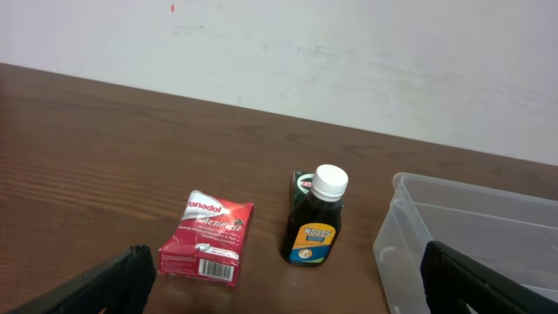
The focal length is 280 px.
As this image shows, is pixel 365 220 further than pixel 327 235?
Yes

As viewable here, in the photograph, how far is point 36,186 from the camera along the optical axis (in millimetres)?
315

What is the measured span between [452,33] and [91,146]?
631 mm

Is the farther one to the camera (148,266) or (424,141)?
(424,141)

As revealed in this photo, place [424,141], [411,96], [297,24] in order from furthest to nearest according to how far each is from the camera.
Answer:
[424,141] → [411,96] → [297,24]

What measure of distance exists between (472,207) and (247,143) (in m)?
0.33

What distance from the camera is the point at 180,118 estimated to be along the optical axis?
51.4 centimetres

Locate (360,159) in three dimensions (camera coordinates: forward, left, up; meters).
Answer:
(0.518, -0.145, -0.002)

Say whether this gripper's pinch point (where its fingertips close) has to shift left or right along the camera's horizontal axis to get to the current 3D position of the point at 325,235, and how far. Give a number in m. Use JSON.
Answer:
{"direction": "right", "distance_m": 0.043}

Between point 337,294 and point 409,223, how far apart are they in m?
0.10

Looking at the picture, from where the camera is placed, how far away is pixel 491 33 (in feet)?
1.69

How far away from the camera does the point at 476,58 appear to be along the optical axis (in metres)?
0.54

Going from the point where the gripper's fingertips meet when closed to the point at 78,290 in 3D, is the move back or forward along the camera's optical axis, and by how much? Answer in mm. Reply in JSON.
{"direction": "back", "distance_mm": 32}

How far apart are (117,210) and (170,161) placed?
109 millimetres

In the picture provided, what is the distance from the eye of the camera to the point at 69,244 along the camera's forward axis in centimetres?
26.5

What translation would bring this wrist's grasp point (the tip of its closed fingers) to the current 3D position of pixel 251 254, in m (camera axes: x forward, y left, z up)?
(0.202, 0.030, -0.067)

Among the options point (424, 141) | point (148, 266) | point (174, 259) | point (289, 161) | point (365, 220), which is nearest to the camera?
point (148, 266)

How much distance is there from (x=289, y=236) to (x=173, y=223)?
130mm

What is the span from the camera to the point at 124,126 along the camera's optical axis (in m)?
0.45

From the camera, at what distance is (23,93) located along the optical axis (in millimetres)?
480

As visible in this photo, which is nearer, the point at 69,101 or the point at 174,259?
the point at 174,259

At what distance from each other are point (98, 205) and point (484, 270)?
349 mm

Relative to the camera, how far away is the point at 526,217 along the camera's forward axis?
32.6 centimetres

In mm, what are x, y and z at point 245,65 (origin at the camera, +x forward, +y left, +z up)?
(552, 69, 180)

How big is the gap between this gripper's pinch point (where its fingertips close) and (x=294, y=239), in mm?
187

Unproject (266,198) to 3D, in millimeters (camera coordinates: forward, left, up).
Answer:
(377, 19, -54)

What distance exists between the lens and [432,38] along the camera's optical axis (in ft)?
1.71
